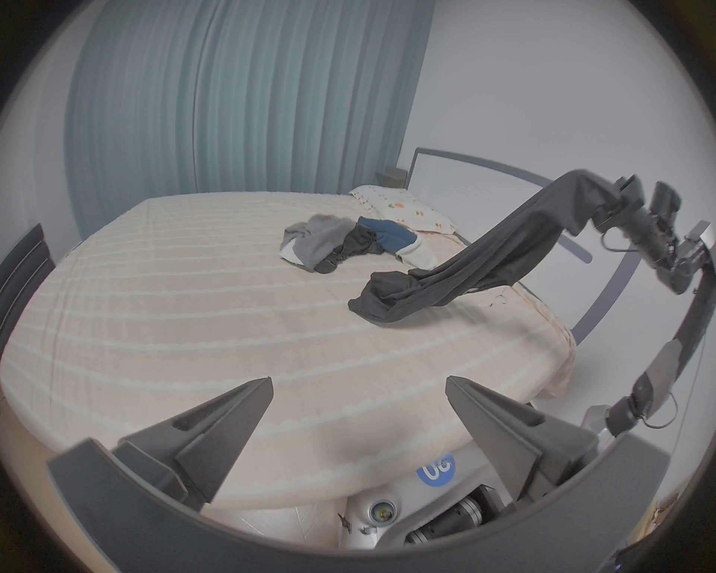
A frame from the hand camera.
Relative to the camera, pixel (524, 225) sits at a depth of 23 cm.
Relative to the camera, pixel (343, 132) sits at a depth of 129 cm.
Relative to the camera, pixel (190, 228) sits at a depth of 59 cm.
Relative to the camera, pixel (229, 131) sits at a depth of 101 cm.
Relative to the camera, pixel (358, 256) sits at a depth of 63 cm.
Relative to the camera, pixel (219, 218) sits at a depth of 70 cm.
